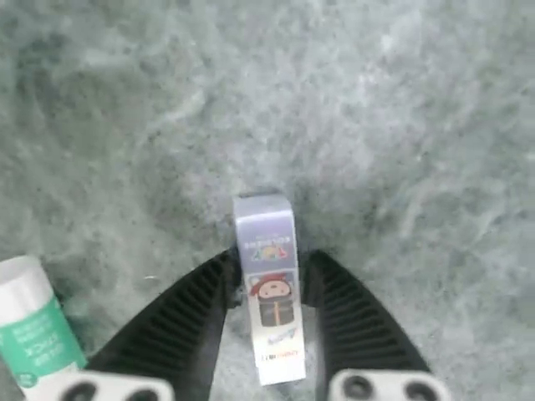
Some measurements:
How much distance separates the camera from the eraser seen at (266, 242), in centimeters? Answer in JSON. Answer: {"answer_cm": 11.2}
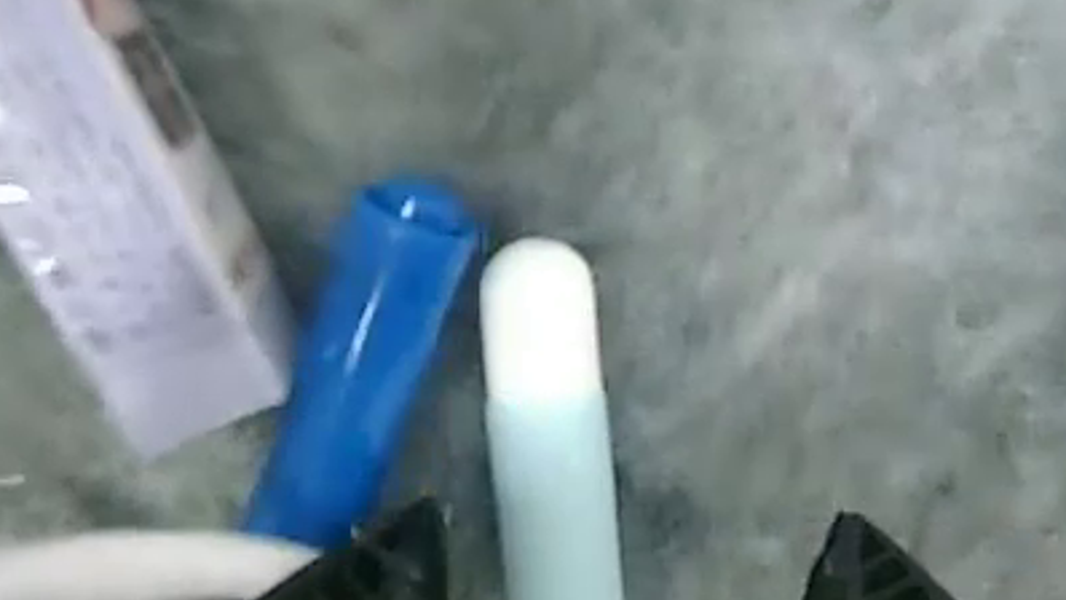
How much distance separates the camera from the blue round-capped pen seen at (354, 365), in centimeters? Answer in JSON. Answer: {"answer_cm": 11.3}
